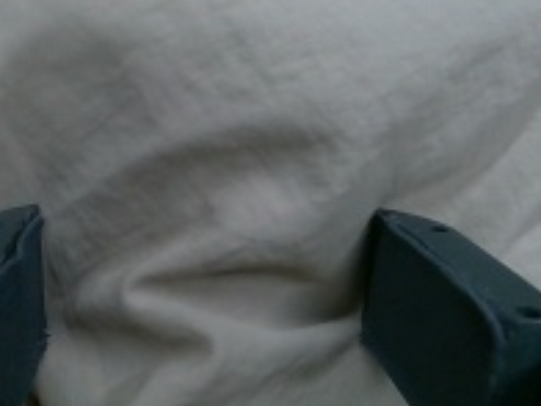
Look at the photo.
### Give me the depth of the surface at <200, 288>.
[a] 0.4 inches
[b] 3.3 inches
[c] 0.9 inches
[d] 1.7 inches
b

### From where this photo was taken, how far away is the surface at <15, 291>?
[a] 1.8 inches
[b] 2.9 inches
b

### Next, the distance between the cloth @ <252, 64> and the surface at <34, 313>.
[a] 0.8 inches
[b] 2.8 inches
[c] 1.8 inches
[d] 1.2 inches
c

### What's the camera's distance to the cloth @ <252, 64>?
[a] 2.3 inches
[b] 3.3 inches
b

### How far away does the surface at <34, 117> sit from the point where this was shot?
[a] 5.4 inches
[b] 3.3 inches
b

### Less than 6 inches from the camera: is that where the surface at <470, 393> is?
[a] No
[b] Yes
b

